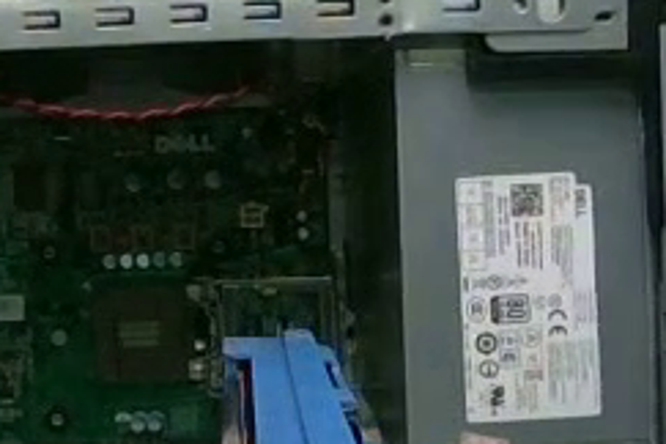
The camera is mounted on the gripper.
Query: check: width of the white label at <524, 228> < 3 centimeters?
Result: nope
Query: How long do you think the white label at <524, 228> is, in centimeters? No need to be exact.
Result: 8 centimeters
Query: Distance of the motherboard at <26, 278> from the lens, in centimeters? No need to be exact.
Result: 48 centimeters
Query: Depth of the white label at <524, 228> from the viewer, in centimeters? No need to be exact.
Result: 34 centimeters
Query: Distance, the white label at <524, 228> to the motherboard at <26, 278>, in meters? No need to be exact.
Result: 0.23 meters
